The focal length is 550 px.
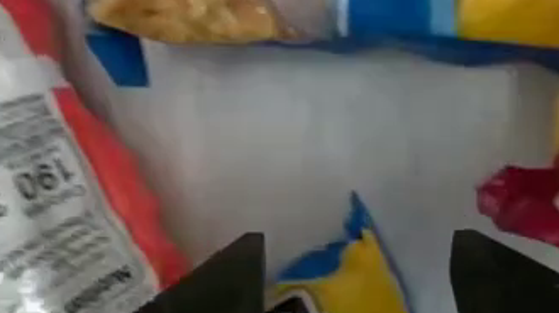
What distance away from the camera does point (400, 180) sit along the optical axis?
0.127 meters

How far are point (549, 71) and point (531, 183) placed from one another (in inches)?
1.41

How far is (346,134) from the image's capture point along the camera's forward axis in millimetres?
129

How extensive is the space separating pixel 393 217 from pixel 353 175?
0.014 meters

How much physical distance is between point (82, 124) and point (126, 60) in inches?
0.76

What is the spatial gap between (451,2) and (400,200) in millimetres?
49

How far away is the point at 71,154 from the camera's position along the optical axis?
123mm

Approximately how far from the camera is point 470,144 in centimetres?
12.3

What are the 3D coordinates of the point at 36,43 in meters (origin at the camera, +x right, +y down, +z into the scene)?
(-0.056, -0.026, 0.128)

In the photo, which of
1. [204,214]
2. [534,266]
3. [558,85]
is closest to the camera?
[534,266]

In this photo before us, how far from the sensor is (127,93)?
0.141 metres

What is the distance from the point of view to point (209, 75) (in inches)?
5.34

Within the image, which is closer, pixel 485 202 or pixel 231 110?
pixel 485 202

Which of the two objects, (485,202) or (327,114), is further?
(327,114)

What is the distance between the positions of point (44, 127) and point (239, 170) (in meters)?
0.045

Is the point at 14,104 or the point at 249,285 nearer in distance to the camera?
the point at 249,285

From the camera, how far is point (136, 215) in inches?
5.01

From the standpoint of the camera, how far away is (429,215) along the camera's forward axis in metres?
0.126

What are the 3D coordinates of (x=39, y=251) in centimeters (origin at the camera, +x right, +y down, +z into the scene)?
(-5.1, 2.0, 11.8)

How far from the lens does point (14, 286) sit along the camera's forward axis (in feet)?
0.386

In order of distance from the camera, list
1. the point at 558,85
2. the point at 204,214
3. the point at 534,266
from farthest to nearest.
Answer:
the point at 204,214 → the point at 558,85 → the point at 534,266

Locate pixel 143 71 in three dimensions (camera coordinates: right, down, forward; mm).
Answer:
(-31, -19, 126)

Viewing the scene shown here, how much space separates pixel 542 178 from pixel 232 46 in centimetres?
7.6
